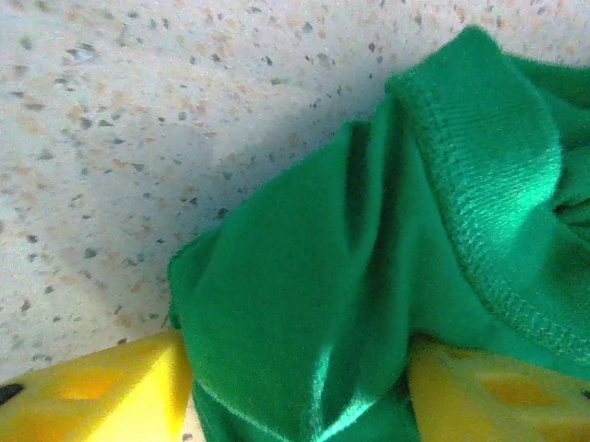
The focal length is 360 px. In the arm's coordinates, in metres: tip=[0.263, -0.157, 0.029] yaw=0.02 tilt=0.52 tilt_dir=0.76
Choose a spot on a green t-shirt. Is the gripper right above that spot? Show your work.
Green t-shirt: at (437, 223)
Spot straight below the gripper: (299, 352)
Gap right in the picture: about 0.022 m
Gap up in the picture: about 0.036 m
Picture right, in the arm's axes = (cos(yaw), sin(yaw)) = (cos(0.02), sin(0.02)) = (1.000, 0.020)
Picture up, in the arm's axes = (-sin(yaw), cos(yaw)) = (-0.020, 1.000)
Move = gap right * picture right + gap up * picture up = 0.022 * (1.000, 0.020) + 0.036 * (-0.020, 1.000) = (0.021, 0.036) m
New position = tip + move = (0.263, -0.157) + (0.021, 0.036) = (0.284, -0.121) m
Distance to move = sqrt(0.021^2 + 0.036^2) = 0.042 m
Lined up (within 0.02 m)? 0.042 >= 0.02, so no
